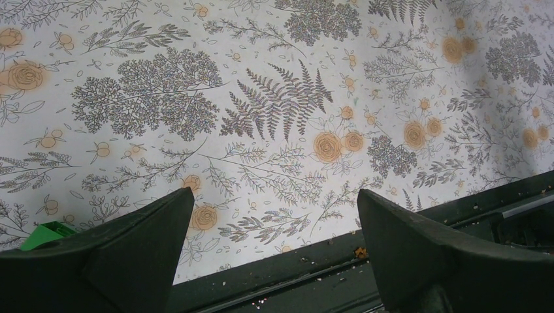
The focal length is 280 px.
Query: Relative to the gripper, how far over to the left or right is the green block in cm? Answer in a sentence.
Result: To line the gripper up with the green block, it needs to move 19.0 cm left.
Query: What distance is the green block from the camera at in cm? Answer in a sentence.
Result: The z-distance from the camera to the green block is 23.6 cm.
